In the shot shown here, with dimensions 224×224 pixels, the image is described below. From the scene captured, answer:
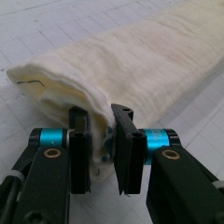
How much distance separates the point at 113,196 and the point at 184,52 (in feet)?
0.420

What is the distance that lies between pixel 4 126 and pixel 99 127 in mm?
59

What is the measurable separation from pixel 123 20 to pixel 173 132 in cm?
16.7

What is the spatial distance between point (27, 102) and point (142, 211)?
0.093m

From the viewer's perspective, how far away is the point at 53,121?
10.7cm

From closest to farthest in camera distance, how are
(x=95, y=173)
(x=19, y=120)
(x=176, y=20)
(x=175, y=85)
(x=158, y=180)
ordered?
(x=158, y=180) < (x=95, y=173) < (x=19, y=120) < (x=175, y=85) < (x=176, y=20)

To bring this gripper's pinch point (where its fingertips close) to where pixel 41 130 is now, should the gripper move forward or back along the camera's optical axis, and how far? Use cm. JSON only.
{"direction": "back", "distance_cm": 3.0}

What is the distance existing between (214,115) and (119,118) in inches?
4.75

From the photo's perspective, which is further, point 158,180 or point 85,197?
point 85,197

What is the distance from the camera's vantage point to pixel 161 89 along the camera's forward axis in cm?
13.8

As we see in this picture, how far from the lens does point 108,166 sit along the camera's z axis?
95 millimetres

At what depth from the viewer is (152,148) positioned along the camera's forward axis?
82 millimetres

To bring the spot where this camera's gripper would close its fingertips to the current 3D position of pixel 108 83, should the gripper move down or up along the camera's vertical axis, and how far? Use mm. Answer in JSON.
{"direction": "up", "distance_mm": 24}

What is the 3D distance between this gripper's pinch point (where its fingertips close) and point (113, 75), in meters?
0.034

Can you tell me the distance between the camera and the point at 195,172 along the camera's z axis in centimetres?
6.6

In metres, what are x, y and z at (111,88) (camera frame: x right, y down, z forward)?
(-0.001, -0.014, 0.123)

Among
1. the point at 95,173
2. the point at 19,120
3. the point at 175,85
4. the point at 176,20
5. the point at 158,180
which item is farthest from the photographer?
the point at 176,20

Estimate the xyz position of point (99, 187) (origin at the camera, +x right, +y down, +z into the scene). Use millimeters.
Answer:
(-7, 38, 104)

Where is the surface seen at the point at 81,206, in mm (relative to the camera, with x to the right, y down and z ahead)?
(-16, 48, 102)

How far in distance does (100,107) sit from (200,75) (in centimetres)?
11.1

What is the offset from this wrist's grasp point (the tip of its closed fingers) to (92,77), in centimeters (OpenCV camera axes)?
(-0.4, -2.7, 1.0)

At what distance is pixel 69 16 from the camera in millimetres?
191

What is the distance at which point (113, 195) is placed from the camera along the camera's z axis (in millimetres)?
111

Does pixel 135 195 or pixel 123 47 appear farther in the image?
pixel 123 47

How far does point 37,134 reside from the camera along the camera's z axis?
0.261 feet

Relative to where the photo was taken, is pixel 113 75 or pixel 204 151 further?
pixel 204 151

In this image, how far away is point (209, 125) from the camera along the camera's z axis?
0.171 m
